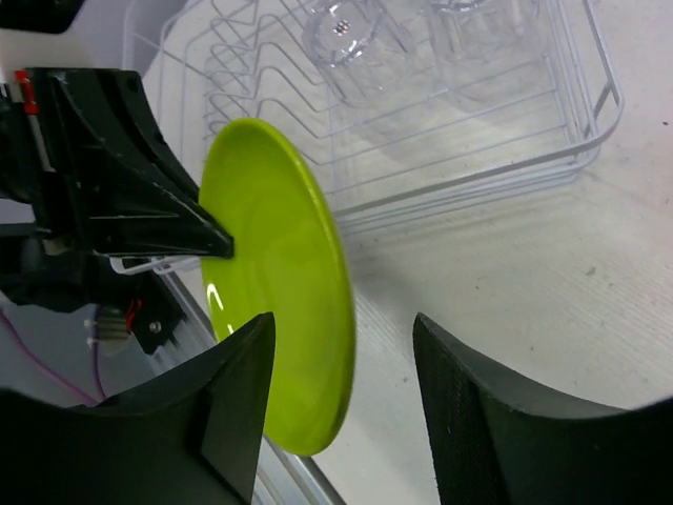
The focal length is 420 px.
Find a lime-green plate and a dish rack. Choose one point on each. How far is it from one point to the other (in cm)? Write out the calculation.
Lime-green plate: pixel (286, 270), depth ≈ 20.2 cm
Dish rack: pixel (424, 155), depth ≈ 36.5 cm
Offset across the image ≈ 13.9 cm
Depth offset = 36.5 - 20.2 = 16.3 cm
Total distance = √(offset across the image² + depth offset²) = √(13.9² + 16.3²) = 21.4 cm
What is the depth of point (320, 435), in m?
0.16
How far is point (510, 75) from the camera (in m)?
0.34
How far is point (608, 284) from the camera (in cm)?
28.0
